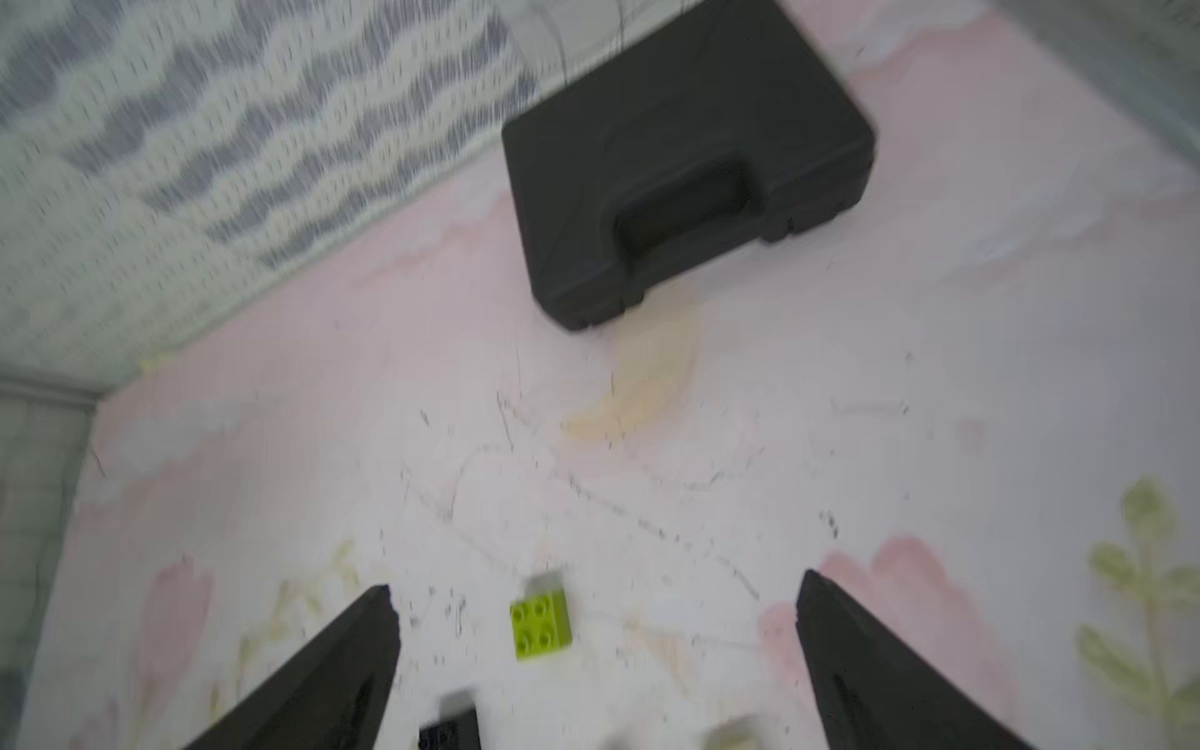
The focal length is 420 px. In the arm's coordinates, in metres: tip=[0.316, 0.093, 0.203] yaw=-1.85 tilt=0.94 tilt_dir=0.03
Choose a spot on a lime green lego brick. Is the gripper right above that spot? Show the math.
Lime green lego brick: at (539, 615)
Spot straight below the gripper: (714, 585)
Gap right in the picture ≈ -0.109 m
Gap up in the picture ≈ -0.019 m
Picture right, in the arm's axes = (cos(yaw), sin(yaw)) = (cos(-1.85), sin(-1.85)) = (-0.276, -0.961)
Picture up, in the arm's axes = (-sin(yaw), cos(yaw)) = (0.961, -0.276)
Move = gap right · picture right + gap up · picture up = -0.109 · (-0.276, -0.961) + (-0.019) · (0.961, -0.276) = (0.012, 0.110) m
Goal = tip + move = (0.316, 0.093) + (0.012, 0.110) = (0.328, 0.203) m
Length of the move = √(0.012² + 0.110²) = 0.111 m
Lined up (within 0.02 m)? 0.111 ≥ 0.02, so no
